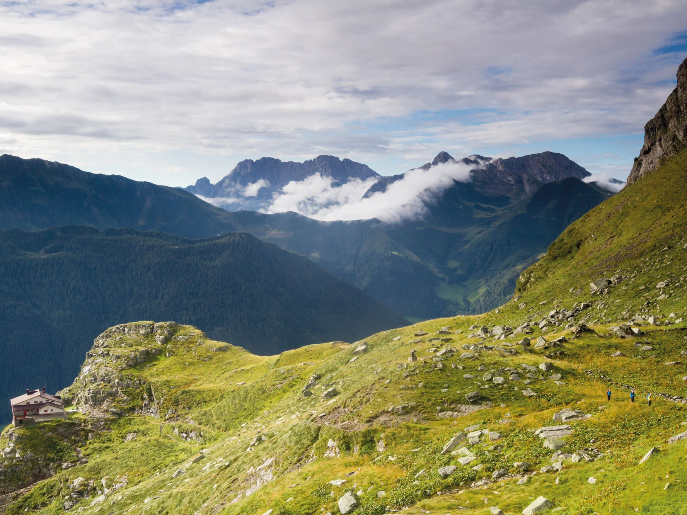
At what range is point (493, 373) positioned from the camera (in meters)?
57.4

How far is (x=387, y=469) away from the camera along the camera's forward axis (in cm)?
4165

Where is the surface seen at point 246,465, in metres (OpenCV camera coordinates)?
(-13.36, 28.77, 58.78)

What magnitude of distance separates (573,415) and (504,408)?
852cm

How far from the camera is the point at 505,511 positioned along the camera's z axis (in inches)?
1126

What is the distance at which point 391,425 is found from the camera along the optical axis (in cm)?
5070

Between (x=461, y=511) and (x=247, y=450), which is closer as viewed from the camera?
(x=461, y=511)

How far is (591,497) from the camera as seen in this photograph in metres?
27.1

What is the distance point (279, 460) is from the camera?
54127 mm

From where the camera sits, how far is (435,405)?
175ft

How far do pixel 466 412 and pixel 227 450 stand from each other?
44.0 m

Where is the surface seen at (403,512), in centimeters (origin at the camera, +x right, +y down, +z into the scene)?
(453, 1929, 3244)

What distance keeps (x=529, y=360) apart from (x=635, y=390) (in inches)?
536

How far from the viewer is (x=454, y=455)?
3996 centimetres

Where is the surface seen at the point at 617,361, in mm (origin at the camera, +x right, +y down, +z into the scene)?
(37086, 14205, 59208)

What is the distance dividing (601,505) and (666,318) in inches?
2416

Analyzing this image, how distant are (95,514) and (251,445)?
34.1 m

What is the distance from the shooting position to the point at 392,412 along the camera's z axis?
53372 millimetres

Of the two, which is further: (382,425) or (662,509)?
(382,425)

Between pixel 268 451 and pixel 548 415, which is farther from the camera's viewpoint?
pixel 268 451

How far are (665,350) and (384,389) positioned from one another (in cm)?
3902

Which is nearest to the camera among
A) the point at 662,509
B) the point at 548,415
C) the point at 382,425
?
the point at 662,509

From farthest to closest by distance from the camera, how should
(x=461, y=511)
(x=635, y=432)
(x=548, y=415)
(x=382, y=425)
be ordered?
(x=382, y=425) > (x=548, y=415) > (x=635, y=432) > (x=461, y=511)
